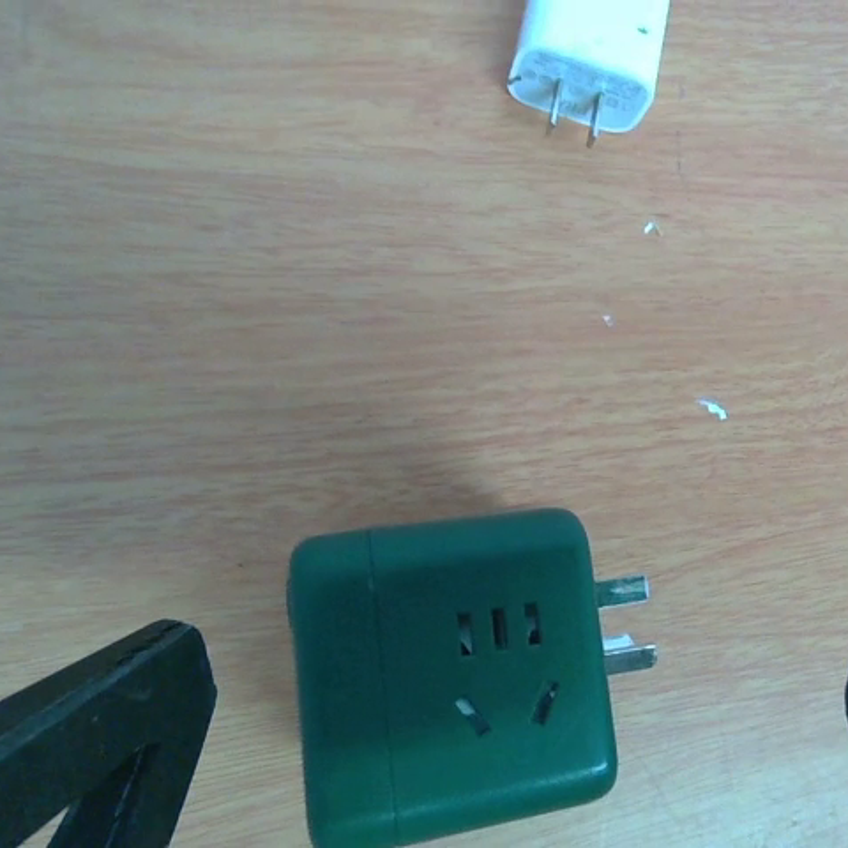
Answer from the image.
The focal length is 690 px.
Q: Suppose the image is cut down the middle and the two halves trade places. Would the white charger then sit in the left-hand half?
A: yes
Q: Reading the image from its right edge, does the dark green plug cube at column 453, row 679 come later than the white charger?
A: yes
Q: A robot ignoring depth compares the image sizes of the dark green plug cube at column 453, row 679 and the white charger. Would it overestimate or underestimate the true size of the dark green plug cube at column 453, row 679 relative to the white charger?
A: overestimate
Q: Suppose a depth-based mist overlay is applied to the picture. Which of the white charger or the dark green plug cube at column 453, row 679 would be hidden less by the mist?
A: the dark green plug cube
